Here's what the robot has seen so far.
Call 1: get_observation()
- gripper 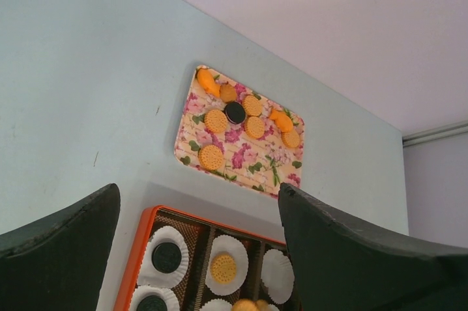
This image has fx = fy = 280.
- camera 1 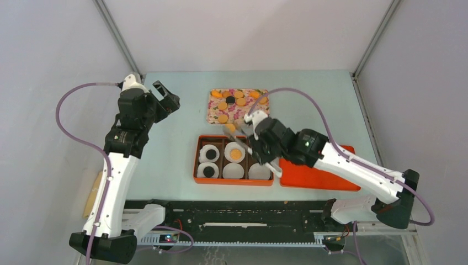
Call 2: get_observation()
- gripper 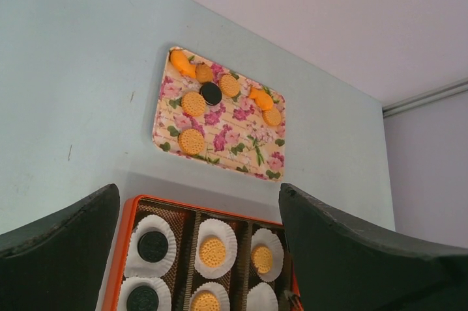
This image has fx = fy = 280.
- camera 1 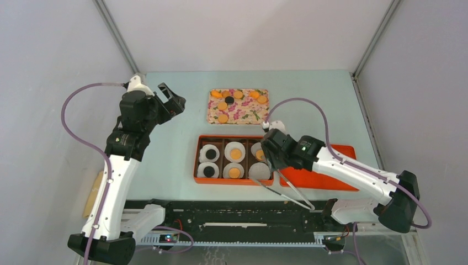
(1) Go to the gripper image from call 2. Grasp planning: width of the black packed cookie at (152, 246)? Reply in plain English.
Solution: Best guess: 1.9 inches.
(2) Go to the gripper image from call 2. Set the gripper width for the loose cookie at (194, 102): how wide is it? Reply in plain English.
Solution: Looks like 1.9 inches.
